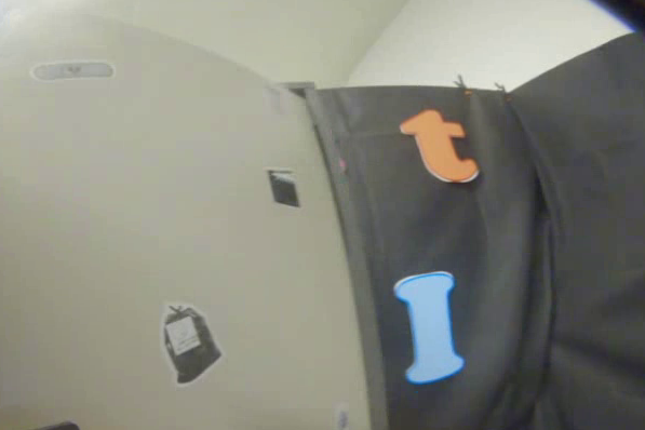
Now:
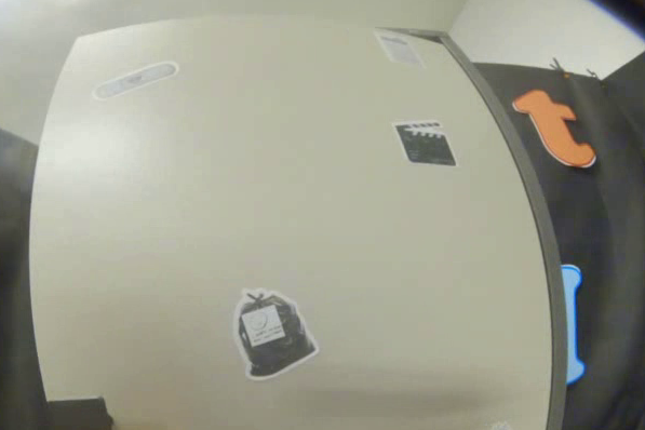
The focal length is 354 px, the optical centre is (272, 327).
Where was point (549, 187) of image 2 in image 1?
[423, 204]
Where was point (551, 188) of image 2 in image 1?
[426, 204]
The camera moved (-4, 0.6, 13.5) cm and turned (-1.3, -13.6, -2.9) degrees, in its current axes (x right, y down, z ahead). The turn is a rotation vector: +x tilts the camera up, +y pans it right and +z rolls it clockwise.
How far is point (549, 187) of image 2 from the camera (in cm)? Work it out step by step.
In image 1: (423, 204)
Lens distortion: too large to triangulate
Depth by eye ≈ 57.9 cm
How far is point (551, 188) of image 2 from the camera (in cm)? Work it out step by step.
In image 1: (426, 204)
Lens distortion: too large to triangulate
Depth by eye ≈ 57.8 cm
